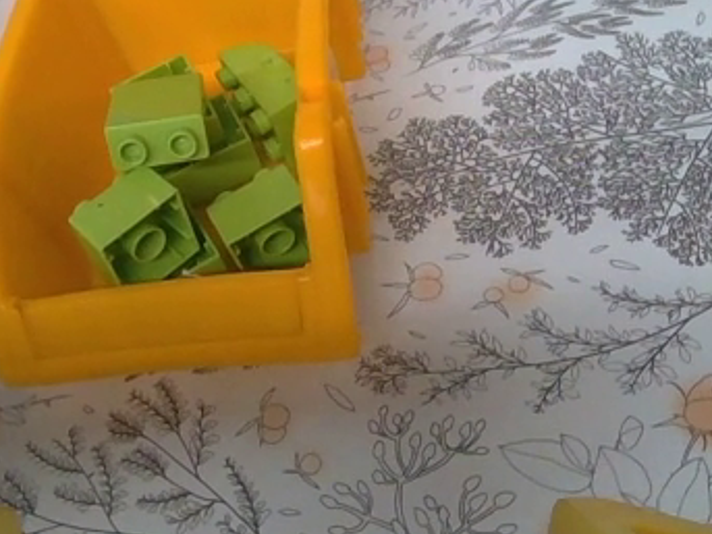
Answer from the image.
Q: Is the surface at (x=652, y=19) or is the orange-yellow bin at (x=165, y=339) the farther one from the camera? Return JSON.
A: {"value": "surface at (x=652, y=19)"}
Q: How far is the surface at (x=522, y=254) to the orange-yellow bin at (x=165, y=339) (inches)? Return JSON.
A: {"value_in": 4.8}
Q: Estimate how far the surface at (x=131, y=300) lies from the surface at (x=542, y=15) in the physical scene. Use inches. Return JSON.
A: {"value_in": 8.3}
Q: camera to the surface at (x=1, y=196) distance pls
Use inches. Return JSON.
A: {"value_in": 9.9}
Q: Which is farther away in this picture, the surface at (x=708, y=397) or the surface at (x=542, y=15)? Return JSON.
A: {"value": "surface at (x=542, y=15)"}
Q: What's the camera's distance to the surface at (x=131, y=300) (inches)? Return JSON.
A: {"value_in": 9.6}
